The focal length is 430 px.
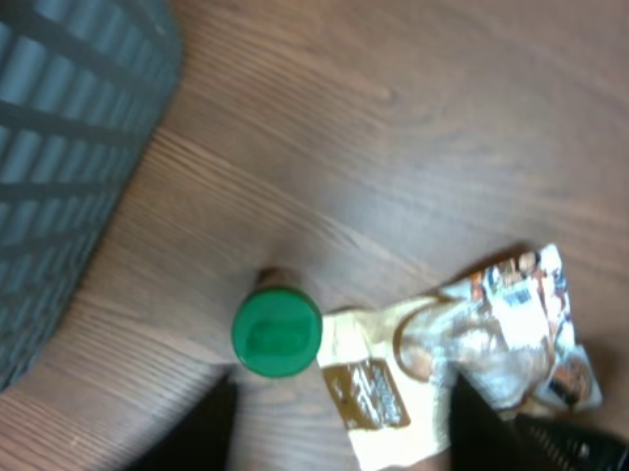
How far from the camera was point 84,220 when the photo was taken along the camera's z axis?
0.301 metres

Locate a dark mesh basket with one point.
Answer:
[5,156]

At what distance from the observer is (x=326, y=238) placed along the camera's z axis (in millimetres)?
385

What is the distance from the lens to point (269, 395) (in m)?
0.400

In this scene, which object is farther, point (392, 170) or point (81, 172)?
point (392, 170)

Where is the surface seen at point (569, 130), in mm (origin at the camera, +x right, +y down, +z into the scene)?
(228, -95, 374)

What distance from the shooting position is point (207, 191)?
0.382 m

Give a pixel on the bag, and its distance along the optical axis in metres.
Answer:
(477, 347), 0.391 metres

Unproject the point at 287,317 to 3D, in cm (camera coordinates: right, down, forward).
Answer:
(-1.9, 5.8, 30.1)

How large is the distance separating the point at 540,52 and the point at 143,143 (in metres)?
0.349

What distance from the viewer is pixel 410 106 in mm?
374

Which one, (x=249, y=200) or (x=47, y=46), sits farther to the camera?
(x=249, y=200)

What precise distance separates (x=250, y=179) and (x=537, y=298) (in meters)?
0.283

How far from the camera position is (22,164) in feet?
0.642

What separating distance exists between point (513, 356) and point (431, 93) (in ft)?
0.830

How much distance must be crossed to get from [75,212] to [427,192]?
278 mm

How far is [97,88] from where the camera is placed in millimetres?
225

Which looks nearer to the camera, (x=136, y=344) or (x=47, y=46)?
(x=47, y=46)

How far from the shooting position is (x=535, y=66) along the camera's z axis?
37.0 centimetres
